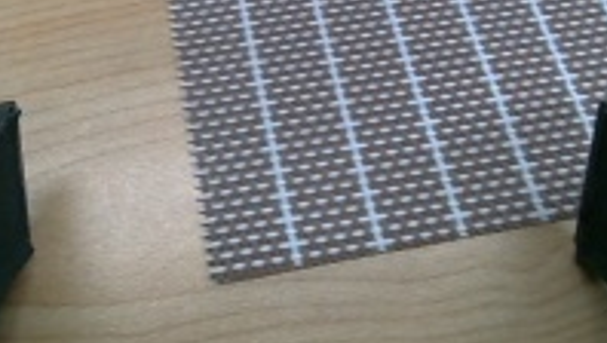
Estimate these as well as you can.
1. Camera distance of the spot at pixel (602,261)?
Maybe 9.8 centimetres.
2. For this image, determine the depth of the spot at pixel (243,99).
Maybe 11.0 centimetres.
3. Please tell me the depth of the spot at pixel (587,120) as seen from the camera.
About 11.3 centimetres from the camera.
4. Estimate depth: the spot at pixel (314,197).
I'd say 10.5 centimetres.
5. What's the distance from my viewpoint to the spot at pixel (565,292)?
Estimated at 10.3 centimetres.
6. From the camera, how far is the spot at pixel (584,108)?
It's 11.3 centimetres away.
